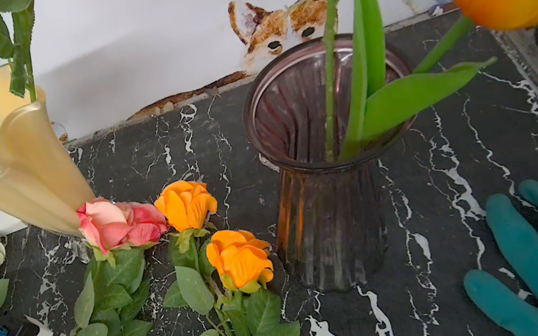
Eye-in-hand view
**Question:** Give me the depth of the surface at x=181, y=70. Answer in a sentence.
**Answer:** From the lens, the surface at x=181, y=70 is about 56.7 centimeters away.

**Question:** Guess how far the surface at x=300, y=180 is from the lens. Answer in a sentence.
**Answer:** Looking through the camera, the surface at x=300, y=180 is about 26.0 centimeters away.

**Question:** The surface at x=12, y=51 closer than 10 centimeters to the lens?
**Answer:** No

**Question:** Depth of the surface at x=350, y=284 from the viewer? Answer in a sentence.
**Answer:** The surface at x=350, y=284 is at a depth of 36.4 centimeters.

**Question:** How far is the surface at x=253, y=97 located from the surface at x=181, y=70? Answer in a sentence.
**Answer:** The vector from the surface at x=253, y=97 to the surface at x=181, y=70 has a length of 35.5 centimeters.

**Question:** Please report the distance between the lens and the surface at x=526, y=153. Answer in a sentence.
**Answer:** Judging by eye, the surface at x=526, y=153 is 43.5 centimeters from the camera.

**Question:** Of the surface at x=69, y=160 and the surface at x=253, y=97, which lies nearer to the camera? Answer in a sentence.
**Answer:** In this photo, of the surface at x=69, y=160 and the surface at x=253, y=97, the one closer to the camera is the surface at x=253, y=97.

